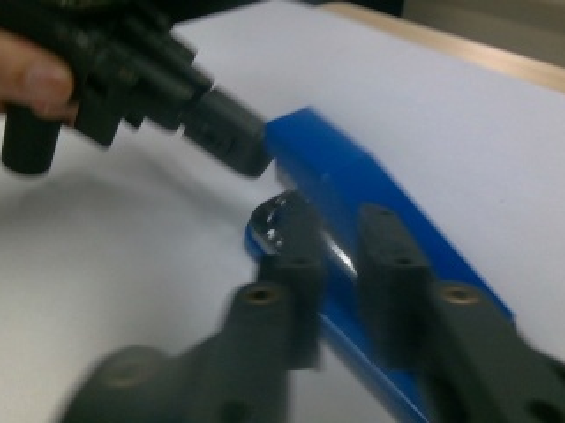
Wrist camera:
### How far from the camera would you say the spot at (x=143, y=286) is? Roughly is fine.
17 centimetres.

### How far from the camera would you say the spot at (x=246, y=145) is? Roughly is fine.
17 centimetres.

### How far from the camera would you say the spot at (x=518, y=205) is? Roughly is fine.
19 centimetres.

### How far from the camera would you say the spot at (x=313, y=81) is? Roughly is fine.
32 centimetres.

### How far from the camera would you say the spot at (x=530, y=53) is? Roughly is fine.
116 centimetres.

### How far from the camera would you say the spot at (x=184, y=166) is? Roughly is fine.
24 centimetres.

